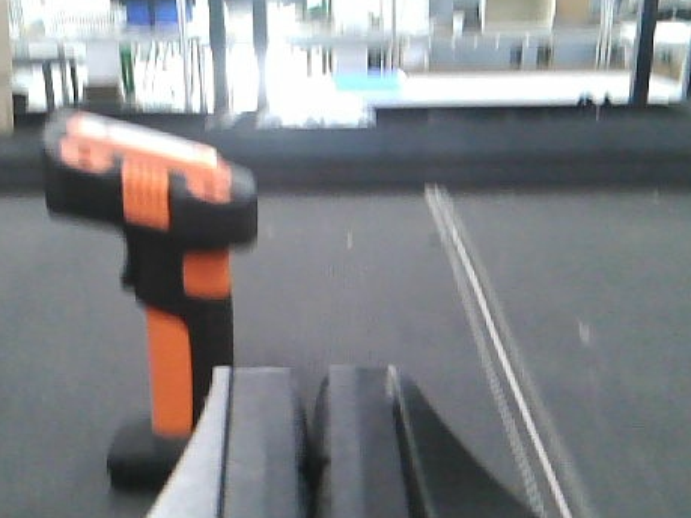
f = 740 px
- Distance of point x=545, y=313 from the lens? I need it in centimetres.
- Close to 60.6 centimetres.
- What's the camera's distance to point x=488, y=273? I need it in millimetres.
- I'd say 693 millimetres.
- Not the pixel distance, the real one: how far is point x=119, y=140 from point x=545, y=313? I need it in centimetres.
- Around 38.3 centimetres, point to point.
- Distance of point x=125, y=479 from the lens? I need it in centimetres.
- That's 39.1 centimetres.
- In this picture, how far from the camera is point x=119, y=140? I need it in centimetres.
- About 35.2 centimetres.
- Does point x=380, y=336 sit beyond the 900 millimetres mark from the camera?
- No
